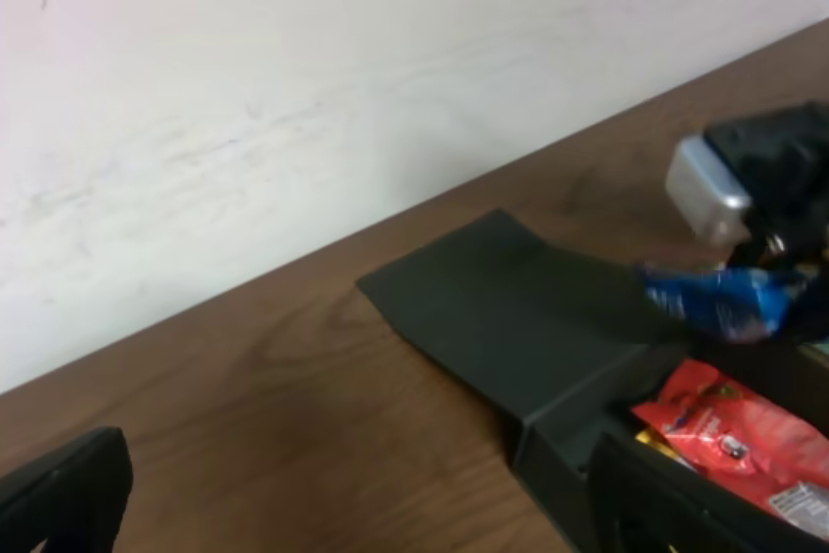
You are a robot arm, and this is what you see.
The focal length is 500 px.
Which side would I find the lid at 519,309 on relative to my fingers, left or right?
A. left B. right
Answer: B.
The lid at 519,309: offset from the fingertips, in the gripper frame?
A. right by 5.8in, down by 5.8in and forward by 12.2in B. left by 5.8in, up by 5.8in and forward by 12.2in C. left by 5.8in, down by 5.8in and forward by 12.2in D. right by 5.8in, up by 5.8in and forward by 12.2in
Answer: A.
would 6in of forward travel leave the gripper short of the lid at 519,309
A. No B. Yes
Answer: B.
